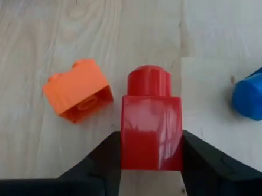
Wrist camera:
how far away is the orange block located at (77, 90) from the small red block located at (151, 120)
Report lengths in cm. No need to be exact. 4 centimeters
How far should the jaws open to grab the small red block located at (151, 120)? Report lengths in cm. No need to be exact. 3 centimeters
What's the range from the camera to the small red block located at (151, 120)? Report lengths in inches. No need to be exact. 4 inches
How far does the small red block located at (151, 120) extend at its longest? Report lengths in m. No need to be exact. 0.05 meters
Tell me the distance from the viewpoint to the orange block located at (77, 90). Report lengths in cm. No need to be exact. 10 centimeters
